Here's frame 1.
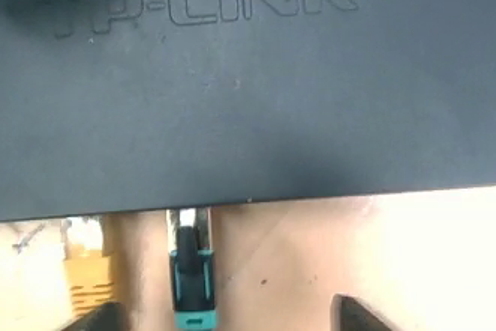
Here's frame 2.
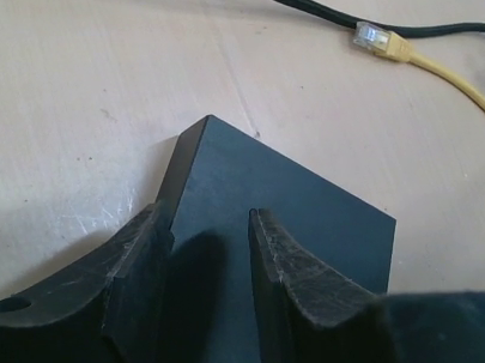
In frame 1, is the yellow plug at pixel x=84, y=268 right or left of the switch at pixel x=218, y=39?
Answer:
left
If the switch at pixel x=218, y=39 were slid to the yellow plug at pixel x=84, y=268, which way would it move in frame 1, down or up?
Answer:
down
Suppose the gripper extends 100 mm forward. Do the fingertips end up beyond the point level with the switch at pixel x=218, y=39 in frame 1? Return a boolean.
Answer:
true
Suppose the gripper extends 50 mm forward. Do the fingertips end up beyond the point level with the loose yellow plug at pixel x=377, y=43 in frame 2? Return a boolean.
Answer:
false
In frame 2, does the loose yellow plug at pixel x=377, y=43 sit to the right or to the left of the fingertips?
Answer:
right
